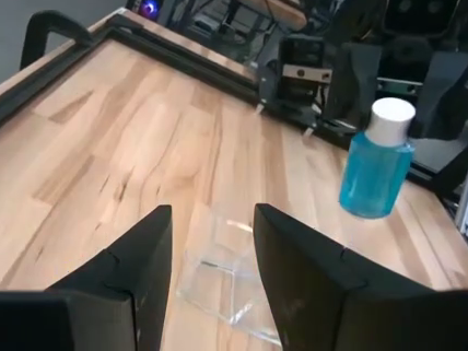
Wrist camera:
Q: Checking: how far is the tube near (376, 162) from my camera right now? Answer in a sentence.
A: The tube near (376, 162) sits 21.5 cm from the camera.
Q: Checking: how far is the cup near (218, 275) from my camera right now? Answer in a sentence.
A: The cup near (218, 275) sits 34.9 cm from the camera.
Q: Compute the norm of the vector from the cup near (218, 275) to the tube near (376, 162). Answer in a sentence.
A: From the cup near (218, 275) to the tube near (376, 162) it is 19.4 cm.
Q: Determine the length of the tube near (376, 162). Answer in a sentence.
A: The longest side of the tube near (376, 162) is approximately 7.9 cm.
